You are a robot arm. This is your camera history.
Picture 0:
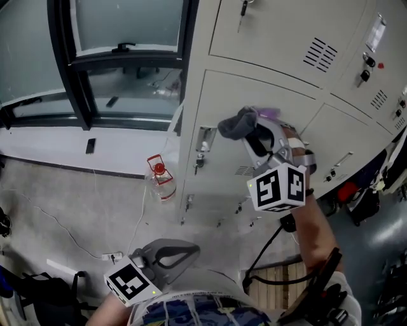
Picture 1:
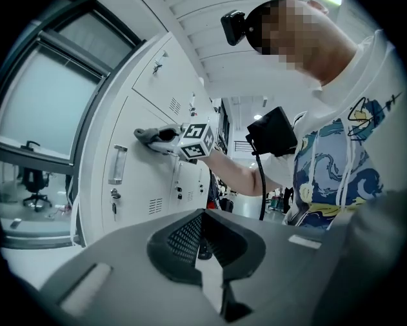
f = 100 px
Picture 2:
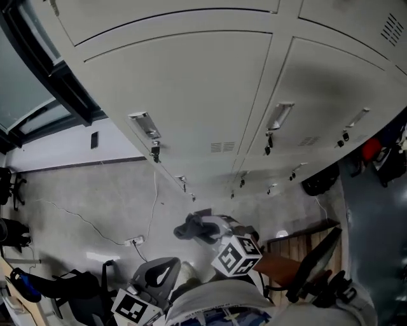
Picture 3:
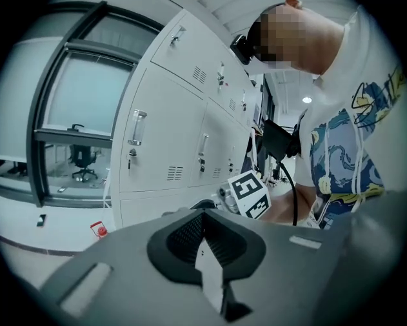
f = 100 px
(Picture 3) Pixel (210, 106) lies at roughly 43.2 cm from the camera.
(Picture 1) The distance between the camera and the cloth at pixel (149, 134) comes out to 25.2 cm.
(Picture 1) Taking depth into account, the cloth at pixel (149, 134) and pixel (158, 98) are 18.1 cm apart.
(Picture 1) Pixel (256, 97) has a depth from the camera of 361.0 cm.
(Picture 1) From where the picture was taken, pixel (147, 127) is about 29.6 cm away.
